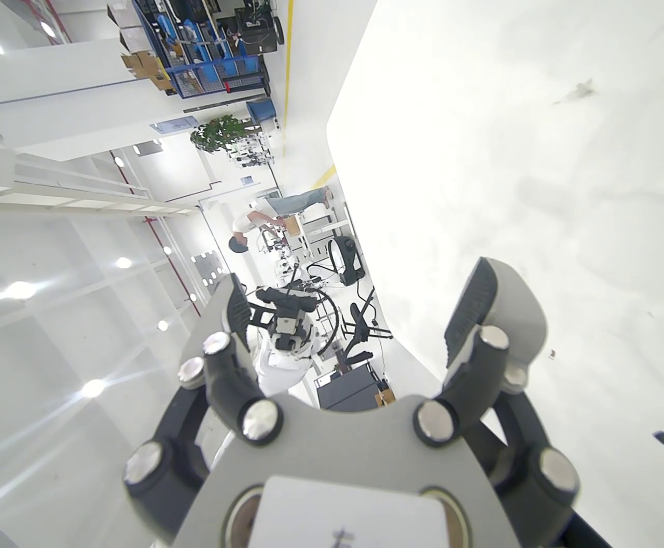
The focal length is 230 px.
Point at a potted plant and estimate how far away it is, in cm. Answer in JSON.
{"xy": [213, 136], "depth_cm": 470.9}
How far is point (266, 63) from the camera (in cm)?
405.6
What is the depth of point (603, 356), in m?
0.169
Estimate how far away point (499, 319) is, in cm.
7.6
